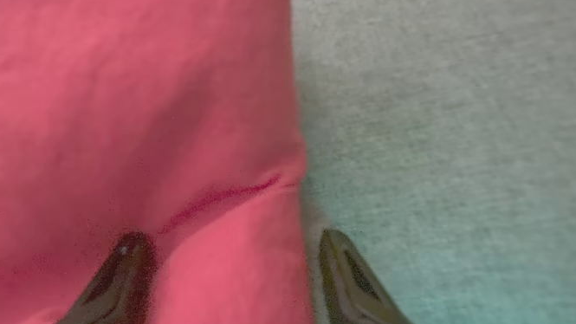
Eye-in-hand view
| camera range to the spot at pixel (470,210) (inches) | 3.9 |
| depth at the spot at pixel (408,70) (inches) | 5.0 |
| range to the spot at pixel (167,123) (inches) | 3.3 |
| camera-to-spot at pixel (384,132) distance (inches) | 4.6 |
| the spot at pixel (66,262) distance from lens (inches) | 3.4 |
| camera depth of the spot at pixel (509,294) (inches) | 3.5 |
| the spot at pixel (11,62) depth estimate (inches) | 3.3 |
